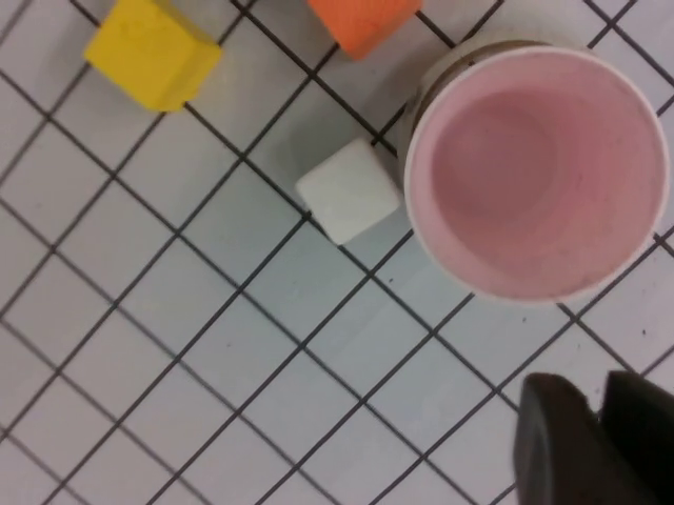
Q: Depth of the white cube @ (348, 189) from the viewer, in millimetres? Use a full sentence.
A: Relative to the camera, the white cube @ (348, 189) sits at a depth of 263 millimetres.
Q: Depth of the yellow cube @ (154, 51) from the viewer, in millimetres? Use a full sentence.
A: Relative to the camera, the yellow cube @ (154, 51) sits at a depth of 257 millimetres.
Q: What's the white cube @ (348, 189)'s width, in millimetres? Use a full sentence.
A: A gripper closing on the white cube @ (348, 189) needs an opening of about 35 millimetres.
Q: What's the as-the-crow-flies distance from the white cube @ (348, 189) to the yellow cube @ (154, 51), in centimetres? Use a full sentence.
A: Going straight from the white cube @ (348, 189) to the yellow cube @ (154, 51) covers 9.5 centimetres.
